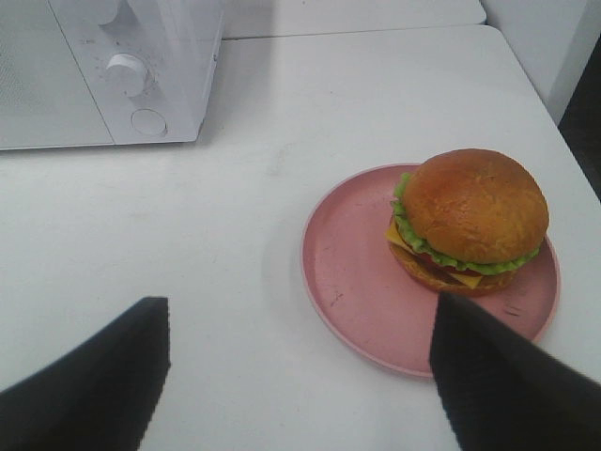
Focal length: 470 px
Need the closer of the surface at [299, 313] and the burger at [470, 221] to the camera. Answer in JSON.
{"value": "burger at [470, 221]"}
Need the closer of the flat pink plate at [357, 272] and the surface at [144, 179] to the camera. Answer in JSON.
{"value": "flat pink plate at [357, 272]"}
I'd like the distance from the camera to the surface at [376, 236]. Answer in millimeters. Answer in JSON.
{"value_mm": 440}
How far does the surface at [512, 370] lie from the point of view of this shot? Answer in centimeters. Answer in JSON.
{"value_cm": 8.3}
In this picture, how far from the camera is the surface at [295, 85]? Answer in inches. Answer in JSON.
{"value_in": 24.2}
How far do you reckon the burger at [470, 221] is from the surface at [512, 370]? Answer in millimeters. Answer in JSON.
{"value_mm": 267}
